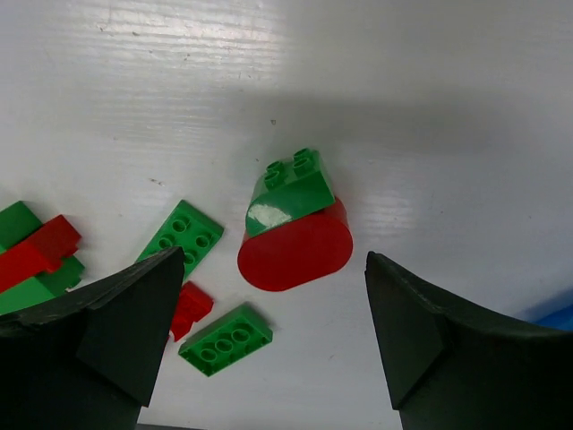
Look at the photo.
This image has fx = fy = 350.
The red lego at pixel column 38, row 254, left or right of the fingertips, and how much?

5.2 inches to the left

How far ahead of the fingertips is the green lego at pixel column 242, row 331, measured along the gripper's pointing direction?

0.5 inches

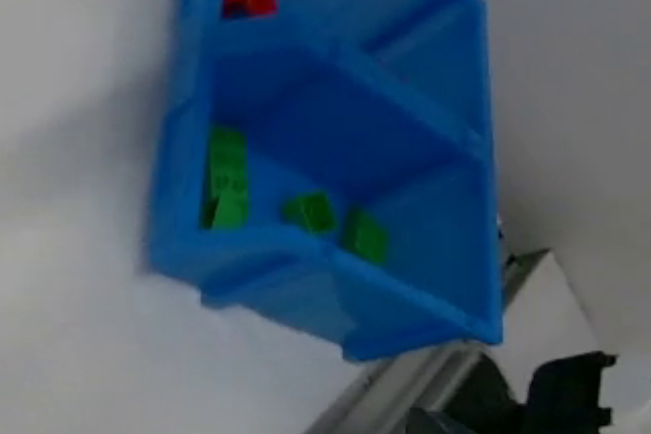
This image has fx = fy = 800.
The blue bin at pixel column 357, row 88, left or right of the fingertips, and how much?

3.8 inches to the right

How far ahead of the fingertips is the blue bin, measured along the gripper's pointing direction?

14.8 inches

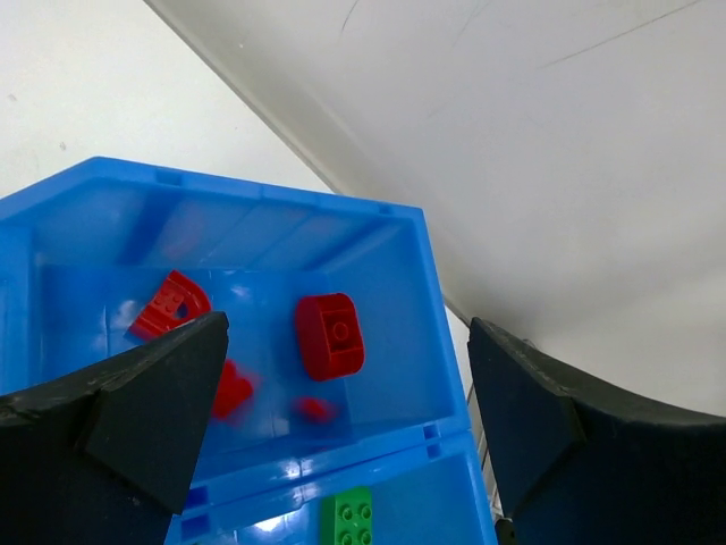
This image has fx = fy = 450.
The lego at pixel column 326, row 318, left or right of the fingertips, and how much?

0.9 inches to the left

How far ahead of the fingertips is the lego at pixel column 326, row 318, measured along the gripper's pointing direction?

4.0 inches

